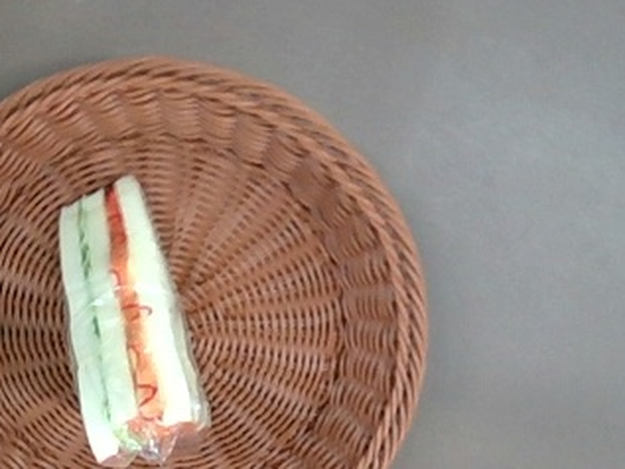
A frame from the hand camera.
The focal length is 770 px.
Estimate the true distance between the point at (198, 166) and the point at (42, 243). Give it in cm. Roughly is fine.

10 cm

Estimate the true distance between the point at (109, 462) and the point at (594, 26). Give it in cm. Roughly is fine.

35 cm

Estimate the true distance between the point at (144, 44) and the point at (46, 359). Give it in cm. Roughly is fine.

19 cm

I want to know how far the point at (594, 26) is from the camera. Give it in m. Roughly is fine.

0.46 m

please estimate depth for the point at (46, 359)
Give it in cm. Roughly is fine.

43 cm

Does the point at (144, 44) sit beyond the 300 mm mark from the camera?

yes

